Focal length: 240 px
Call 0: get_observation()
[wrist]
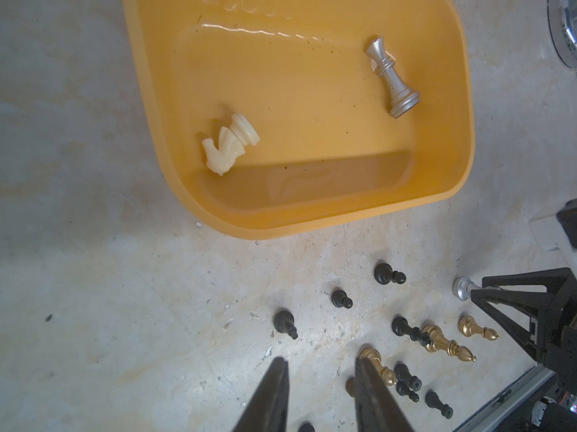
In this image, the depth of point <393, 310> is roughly 25 cm.
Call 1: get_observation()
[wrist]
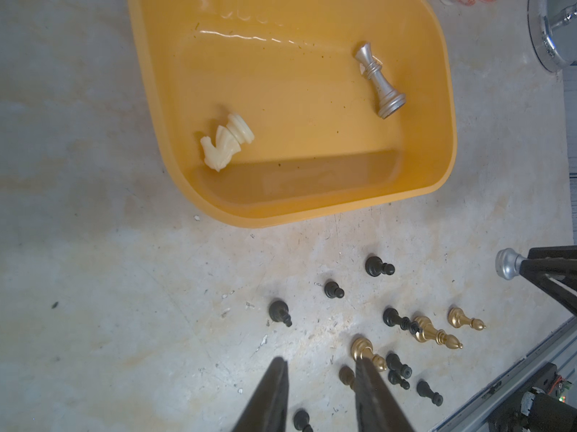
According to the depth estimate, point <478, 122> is 33 cm from the camera.
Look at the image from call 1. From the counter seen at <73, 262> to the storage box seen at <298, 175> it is 17 cm.
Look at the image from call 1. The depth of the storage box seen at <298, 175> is 23 cm.
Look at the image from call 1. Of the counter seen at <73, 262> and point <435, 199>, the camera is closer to the counter seen at <73, 262>.
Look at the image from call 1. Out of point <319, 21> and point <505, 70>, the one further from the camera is point <505, 70>.
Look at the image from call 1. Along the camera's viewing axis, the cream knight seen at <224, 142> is 19 cm out.
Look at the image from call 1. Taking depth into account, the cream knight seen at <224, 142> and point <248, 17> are 10 cm apart.
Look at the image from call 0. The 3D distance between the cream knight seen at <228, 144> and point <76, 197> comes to 10 cm.
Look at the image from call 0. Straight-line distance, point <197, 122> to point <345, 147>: 13 cm.
